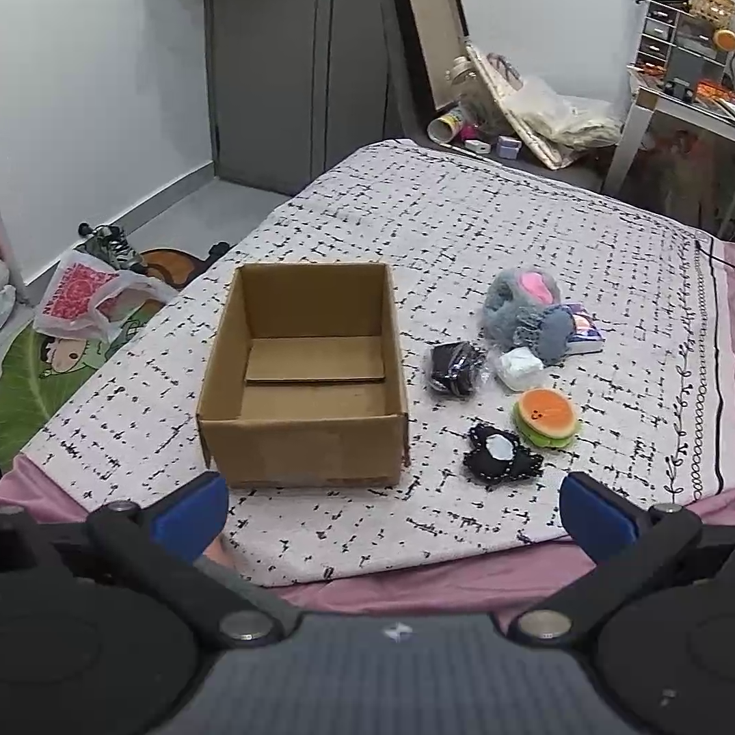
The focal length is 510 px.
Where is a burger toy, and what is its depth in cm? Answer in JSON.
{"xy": [545, 416], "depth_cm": 44.4}
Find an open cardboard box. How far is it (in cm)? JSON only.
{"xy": [303, 377], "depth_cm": 50.8}
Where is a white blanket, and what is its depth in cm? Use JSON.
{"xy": [469, 241], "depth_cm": 71.9}
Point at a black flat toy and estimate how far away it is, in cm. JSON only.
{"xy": [501, 452], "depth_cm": 43.0}
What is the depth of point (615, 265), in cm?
69.5
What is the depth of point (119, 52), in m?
1.17
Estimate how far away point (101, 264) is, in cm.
118.9
